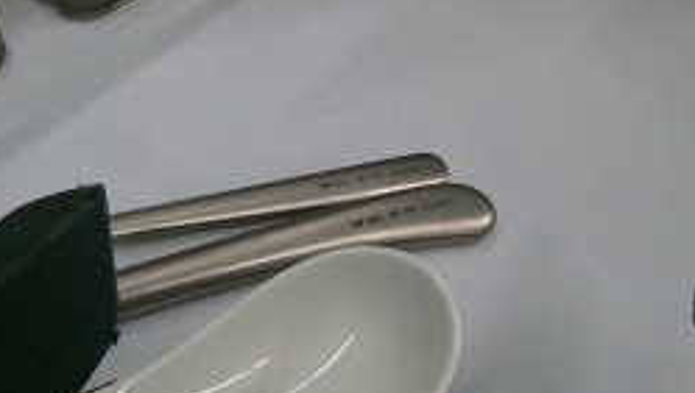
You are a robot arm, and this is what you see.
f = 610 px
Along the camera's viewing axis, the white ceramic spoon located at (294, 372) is 0.13 metres out.
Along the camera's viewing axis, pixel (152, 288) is 0.14 metres out.
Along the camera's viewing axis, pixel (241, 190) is 0.16 metres out.
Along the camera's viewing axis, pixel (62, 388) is 0.07 metres out.
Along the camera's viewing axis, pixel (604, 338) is 0.15 metres out.
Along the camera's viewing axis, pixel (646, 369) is 0.14 metres out.
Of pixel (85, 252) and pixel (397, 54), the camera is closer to pixel (85, 252).
